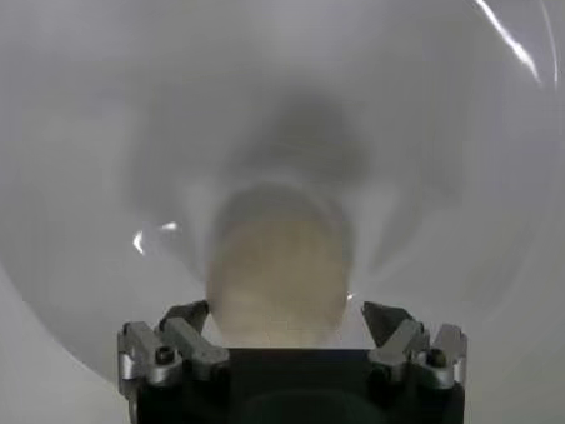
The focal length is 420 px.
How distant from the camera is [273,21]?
23.0 cm

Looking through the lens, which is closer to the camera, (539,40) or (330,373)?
(330,373)

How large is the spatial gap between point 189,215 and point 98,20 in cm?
11.5

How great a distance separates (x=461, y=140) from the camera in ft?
0.840

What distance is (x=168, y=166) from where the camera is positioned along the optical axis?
0.778 ft

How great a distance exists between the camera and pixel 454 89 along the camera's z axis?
9.82 inches

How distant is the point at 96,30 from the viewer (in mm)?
217

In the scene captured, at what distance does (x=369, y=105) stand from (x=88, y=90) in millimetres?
159

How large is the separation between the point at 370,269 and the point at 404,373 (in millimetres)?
114

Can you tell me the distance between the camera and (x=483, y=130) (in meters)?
0.255

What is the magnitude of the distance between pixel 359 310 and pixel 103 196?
17.1 centimetres

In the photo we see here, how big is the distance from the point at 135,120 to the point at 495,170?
0.714 feet

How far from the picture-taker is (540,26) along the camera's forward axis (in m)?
0.255

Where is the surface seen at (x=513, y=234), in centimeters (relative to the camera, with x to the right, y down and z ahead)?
(14.8, 1.4, 27.1)

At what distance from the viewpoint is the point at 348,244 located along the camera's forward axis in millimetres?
259

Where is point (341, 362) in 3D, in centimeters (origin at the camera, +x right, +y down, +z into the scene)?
(2.3, 5.9, 16.2)

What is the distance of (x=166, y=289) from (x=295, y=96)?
137 millimetres

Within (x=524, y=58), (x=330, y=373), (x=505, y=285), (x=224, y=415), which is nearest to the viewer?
(x=224, y=415)

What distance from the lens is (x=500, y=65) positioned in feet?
0.806

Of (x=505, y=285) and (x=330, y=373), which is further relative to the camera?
(x=505, y=285)

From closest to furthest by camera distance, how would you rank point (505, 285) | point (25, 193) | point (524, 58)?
point (25, 193), point (524, 58), point (505, 285)

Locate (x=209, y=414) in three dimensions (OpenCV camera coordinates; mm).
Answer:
(-23, 63, 128)
